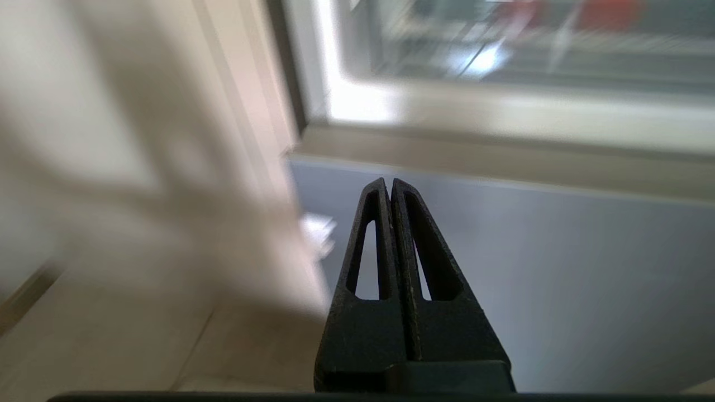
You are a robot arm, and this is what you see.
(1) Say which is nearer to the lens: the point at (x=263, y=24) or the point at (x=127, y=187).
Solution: The point at (x=263, y=24)
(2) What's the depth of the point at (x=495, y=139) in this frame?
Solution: Approx. 37.7 centimeters
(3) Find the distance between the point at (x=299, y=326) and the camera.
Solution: Approx. 99.4 centimeters
